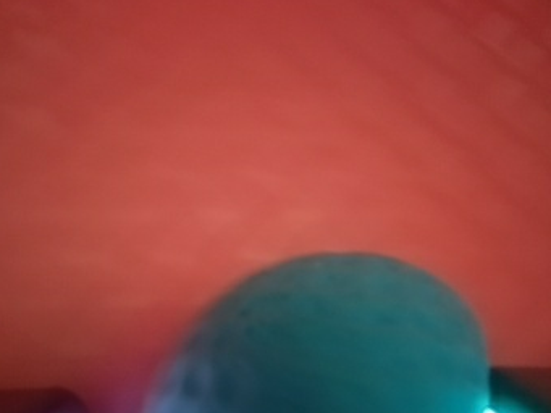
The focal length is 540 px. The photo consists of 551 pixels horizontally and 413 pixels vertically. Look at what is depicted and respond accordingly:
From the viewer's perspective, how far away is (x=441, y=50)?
95mm

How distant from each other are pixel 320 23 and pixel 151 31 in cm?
2.8

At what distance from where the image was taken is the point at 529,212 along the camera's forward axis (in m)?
0.092

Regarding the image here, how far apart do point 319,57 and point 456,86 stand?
2.5 centimetres

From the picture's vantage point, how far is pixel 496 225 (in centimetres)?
9.1

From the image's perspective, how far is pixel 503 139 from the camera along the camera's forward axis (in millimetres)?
94

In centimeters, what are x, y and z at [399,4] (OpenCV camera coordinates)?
(2.2, -3.5, 9.4)

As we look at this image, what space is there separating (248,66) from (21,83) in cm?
3.7

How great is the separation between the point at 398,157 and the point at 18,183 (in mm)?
62

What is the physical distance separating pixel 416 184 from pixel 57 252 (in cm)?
5.9

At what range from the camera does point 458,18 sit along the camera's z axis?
0.313 ft

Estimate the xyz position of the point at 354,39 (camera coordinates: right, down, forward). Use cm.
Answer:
(1.4, -2.9, 9.2)

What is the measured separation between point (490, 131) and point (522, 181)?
0.034 ft

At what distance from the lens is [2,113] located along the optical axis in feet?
0.272

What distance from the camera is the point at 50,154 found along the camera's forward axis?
84 millimetres

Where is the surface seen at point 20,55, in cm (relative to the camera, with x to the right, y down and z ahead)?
(-4.1, -2.5, 8.4)

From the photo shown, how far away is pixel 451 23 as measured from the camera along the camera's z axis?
0.095m

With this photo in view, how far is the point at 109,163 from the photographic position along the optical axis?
0.278 feet
